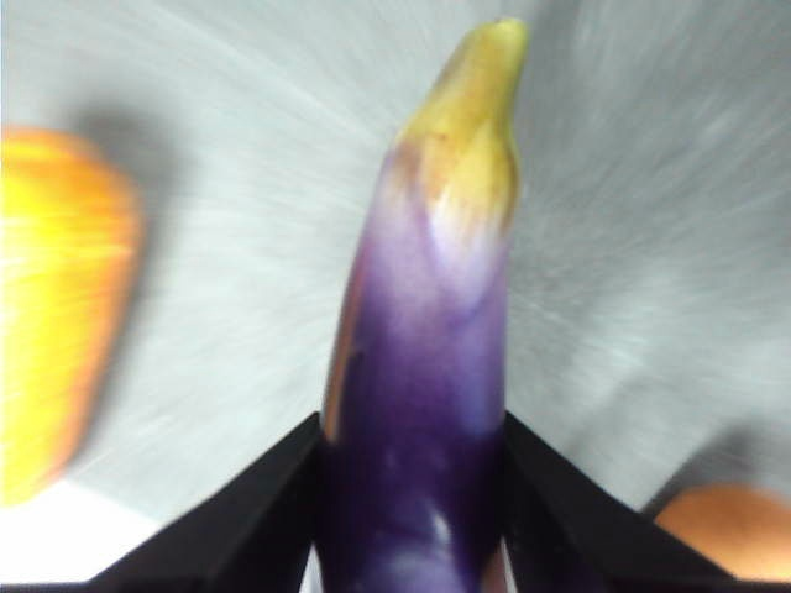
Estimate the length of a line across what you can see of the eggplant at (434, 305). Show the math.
Actual size ≈ 2.7 cm
Opposite edges: (346, 302), (505, 309)
Size in pixels = sqrt((505 - 346)^2 + (309 - 302)^2) = 159 px
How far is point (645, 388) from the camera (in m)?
0.180
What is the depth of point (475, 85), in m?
0.096
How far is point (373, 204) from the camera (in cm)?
9.7
